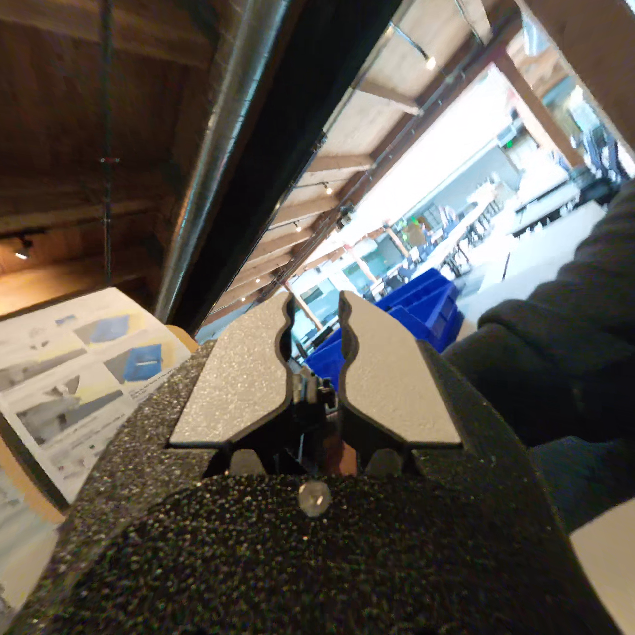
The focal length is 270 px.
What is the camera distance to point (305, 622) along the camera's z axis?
3.7 centimetres

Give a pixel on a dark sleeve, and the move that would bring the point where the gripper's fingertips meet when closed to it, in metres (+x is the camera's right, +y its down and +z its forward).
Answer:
(556, 360), offset (0.131, 0.033, 0.001)

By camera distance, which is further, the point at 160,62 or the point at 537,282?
the point at 160,62

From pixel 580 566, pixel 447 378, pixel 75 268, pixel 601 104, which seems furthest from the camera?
pixel 75 268

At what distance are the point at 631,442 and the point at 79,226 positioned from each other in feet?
12.108

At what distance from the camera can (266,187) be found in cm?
268.7

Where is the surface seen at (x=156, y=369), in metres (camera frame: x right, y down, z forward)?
(-0.338, 0.110, 0.559)

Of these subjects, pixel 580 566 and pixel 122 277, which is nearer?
pixel 580 566

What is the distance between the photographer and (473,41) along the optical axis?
430.1 centimetres

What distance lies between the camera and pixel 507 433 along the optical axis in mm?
66

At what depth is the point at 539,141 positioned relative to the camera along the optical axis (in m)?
4.512

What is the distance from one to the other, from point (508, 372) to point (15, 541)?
26.067ft

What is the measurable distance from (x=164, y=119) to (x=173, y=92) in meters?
0.229

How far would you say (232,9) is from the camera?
1.296 m

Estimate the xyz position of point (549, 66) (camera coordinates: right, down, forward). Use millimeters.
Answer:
(3668, -3972, 4218)

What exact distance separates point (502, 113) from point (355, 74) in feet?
15.432

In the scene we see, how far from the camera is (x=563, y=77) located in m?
4.181

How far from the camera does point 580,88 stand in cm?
110.2

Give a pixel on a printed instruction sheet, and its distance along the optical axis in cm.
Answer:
(72, 364), 51.4 cm

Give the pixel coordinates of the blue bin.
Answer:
(417, 314)
